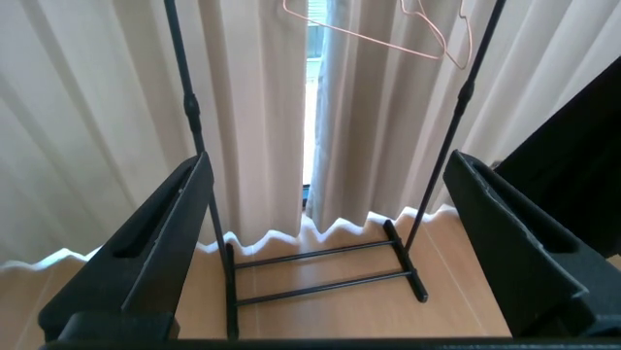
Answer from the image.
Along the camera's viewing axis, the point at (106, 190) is 1.127 m out.
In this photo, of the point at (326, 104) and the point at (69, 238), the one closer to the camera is the point at (326, 104).
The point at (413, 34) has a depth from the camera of 0.964 m.
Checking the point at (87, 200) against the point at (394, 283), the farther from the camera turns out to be the point at (394, 283).
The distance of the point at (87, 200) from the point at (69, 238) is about 0.251 m.
